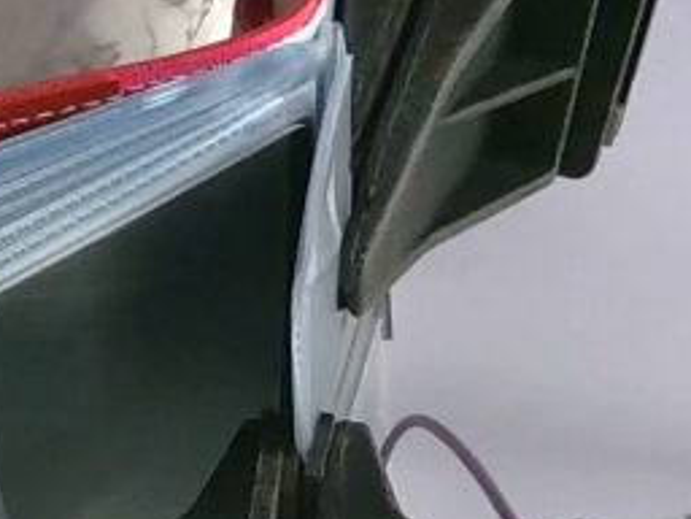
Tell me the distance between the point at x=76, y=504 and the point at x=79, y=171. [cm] about 4.8 cm
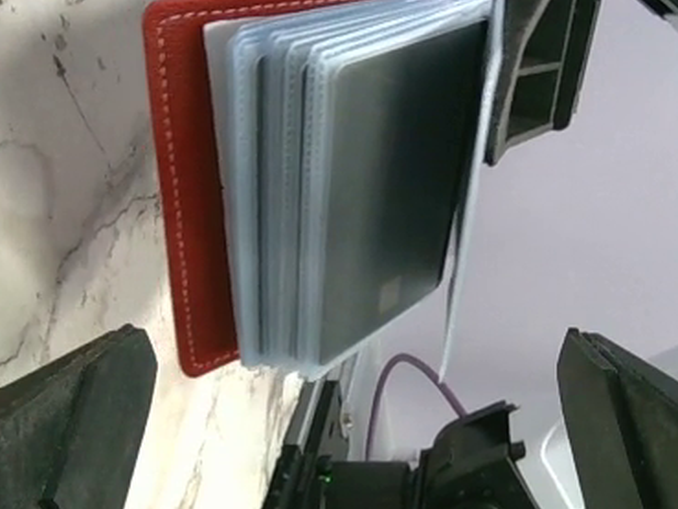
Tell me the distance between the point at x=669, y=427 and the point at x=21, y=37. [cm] about 18.8 cm
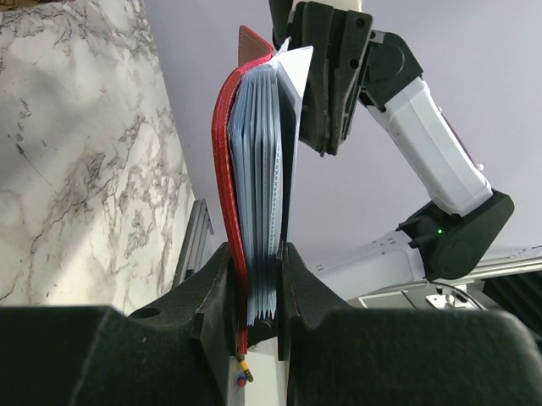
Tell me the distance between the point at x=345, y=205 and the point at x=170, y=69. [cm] about 44.2 cm
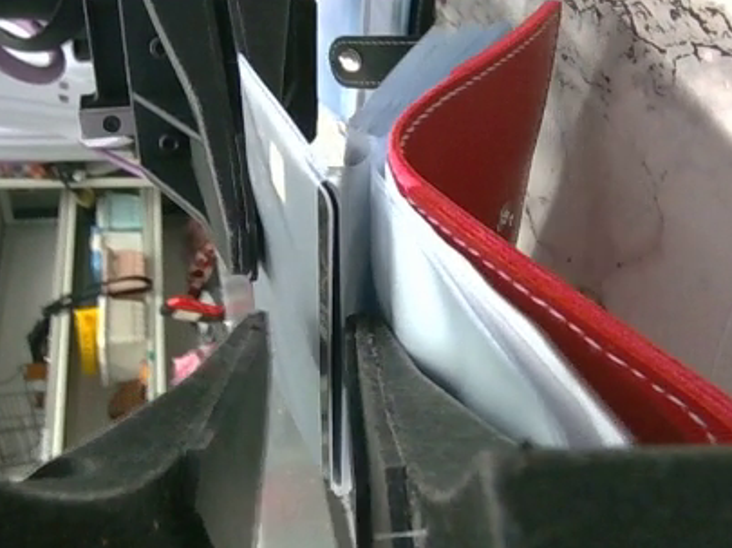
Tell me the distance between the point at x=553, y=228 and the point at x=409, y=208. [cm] about 11.0 cm
